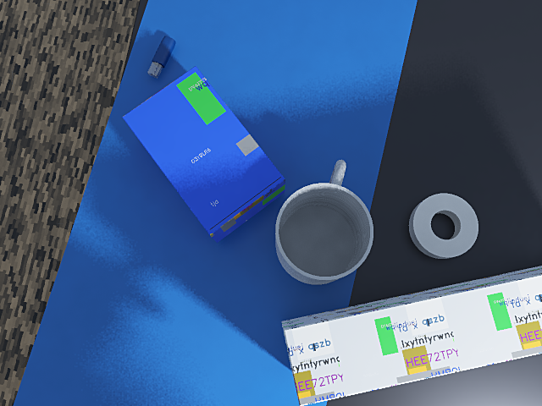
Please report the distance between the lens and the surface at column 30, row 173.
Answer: approximately 143.6 centimetres
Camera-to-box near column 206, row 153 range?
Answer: approximately 52.8 centimetres
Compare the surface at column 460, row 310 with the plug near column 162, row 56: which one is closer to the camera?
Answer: the surface at column 460, row 310
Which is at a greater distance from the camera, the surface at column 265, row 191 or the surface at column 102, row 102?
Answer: the surface at column 102, row 102
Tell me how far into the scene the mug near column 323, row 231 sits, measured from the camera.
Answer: approximately 57.1 centimetres
